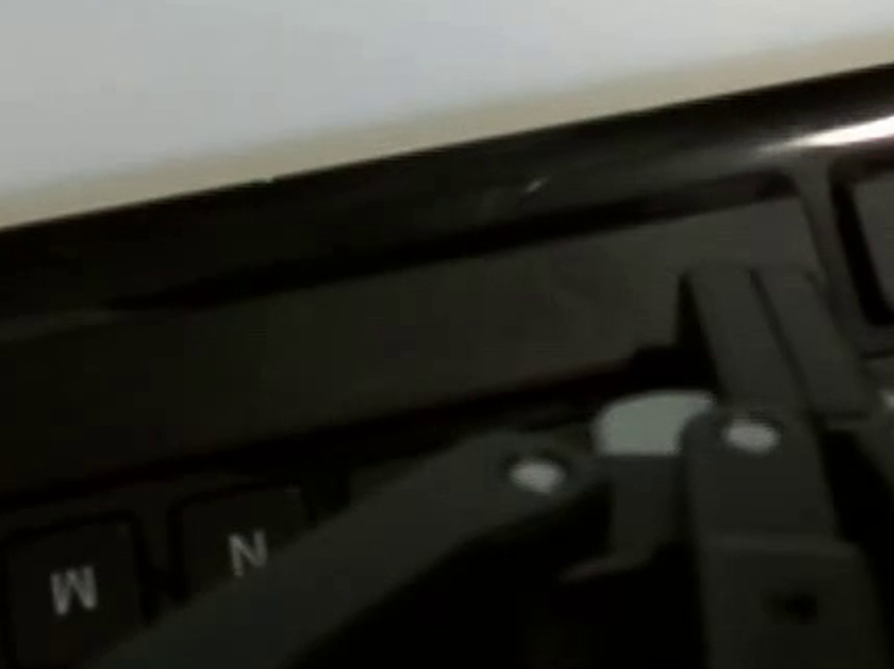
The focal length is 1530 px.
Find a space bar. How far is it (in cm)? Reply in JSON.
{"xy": [65, 409], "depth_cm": 17.1}
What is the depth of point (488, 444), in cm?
12.2
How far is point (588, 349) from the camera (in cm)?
17.5
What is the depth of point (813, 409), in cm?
13.7
